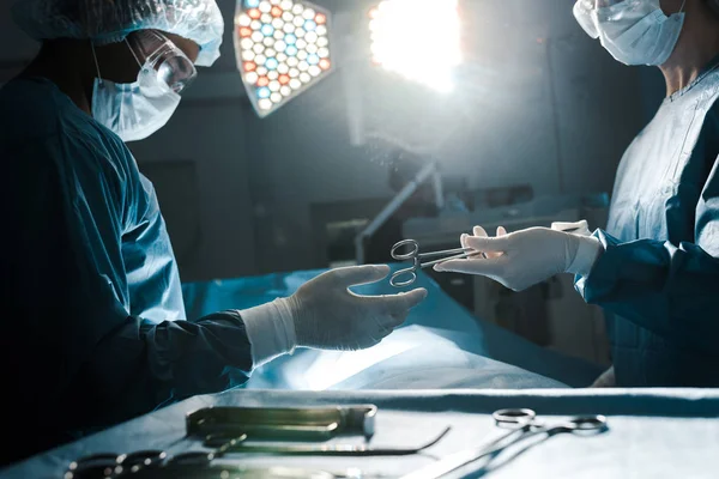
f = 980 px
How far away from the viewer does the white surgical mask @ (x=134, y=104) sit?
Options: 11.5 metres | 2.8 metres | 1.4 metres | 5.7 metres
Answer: 1.4 metres
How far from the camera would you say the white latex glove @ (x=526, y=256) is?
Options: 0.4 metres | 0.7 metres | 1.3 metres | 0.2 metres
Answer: 1.3 metres
